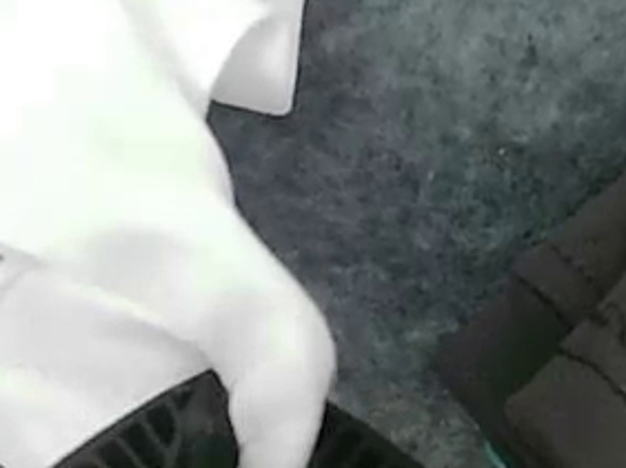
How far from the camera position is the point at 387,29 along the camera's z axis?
166mm

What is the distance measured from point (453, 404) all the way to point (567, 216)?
1.61 inches

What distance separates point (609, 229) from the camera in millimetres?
152

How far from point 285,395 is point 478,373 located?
0.123 feet

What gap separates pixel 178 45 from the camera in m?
0.146

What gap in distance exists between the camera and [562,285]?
0.149 m

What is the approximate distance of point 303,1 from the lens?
15.7 cm

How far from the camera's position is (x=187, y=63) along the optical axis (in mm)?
146

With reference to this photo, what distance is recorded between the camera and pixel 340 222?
0.174 m

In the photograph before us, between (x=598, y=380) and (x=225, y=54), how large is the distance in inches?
2.76

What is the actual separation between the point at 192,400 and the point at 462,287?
2.74 inches

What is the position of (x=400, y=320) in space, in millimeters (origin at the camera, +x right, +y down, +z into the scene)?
(16, 16, 180)

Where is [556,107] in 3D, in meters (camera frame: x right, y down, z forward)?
(0.042, -0.022, 0.174)

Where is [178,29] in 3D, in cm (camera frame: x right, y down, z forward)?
(-1.9, -3.0, 14.5)

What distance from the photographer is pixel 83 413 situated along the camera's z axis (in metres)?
0.152

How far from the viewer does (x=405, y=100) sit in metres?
0.169
